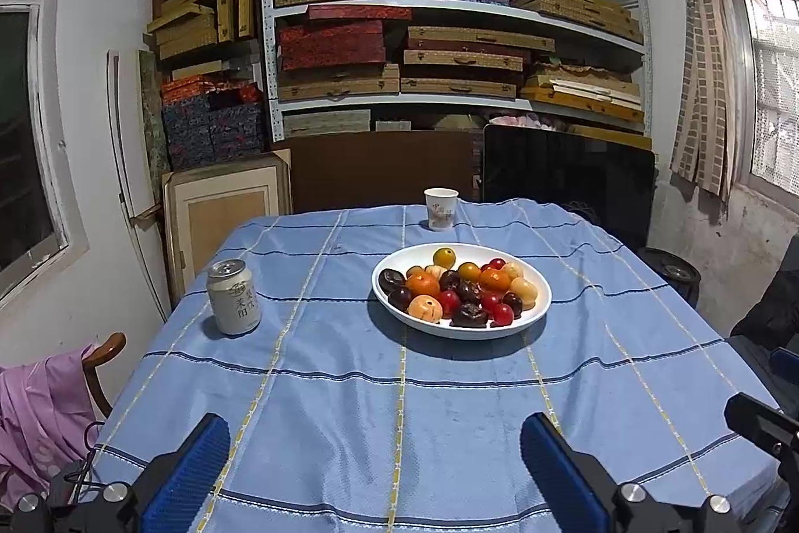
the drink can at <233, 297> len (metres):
0.104
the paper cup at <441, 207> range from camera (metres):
0.725
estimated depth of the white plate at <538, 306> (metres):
0.457
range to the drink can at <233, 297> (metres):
0.437
